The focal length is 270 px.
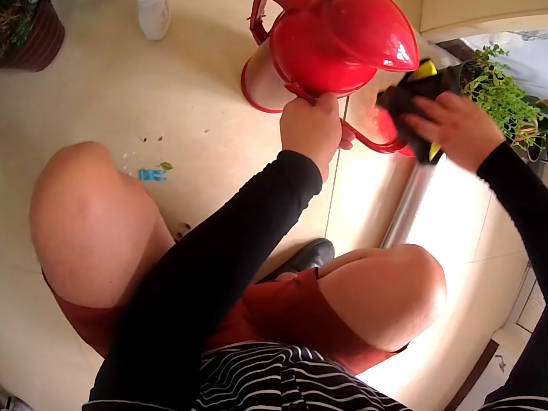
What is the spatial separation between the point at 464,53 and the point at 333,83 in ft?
2.283

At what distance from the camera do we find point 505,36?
0.400 meters

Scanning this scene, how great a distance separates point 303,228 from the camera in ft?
2.285

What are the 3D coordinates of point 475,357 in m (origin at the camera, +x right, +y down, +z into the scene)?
(1.312, 1.070, 1.221)

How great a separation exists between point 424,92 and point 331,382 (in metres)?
0.389

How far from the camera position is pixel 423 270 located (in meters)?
0.308

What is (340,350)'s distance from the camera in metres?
0.338

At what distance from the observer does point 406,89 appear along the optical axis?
327 millimetres

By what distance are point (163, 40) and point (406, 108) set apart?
532mm

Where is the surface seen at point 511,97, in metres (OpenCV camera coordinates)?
(0.563, -0.278, 0.422)

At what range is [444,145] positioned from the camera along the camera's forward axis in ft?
0.971

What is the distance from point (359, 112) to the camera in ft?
2.090

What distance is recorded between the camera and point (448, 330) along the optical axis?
39.31 inches

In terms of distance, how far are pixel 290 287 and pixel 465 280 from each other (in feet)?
3.097

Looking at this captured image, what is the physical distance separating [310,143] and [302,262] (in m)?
0.451

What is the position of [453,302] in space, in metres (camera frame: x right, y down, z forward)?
(0.790, 0.448, 0.953)

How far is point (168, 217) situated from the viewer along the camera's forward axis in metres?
0.605
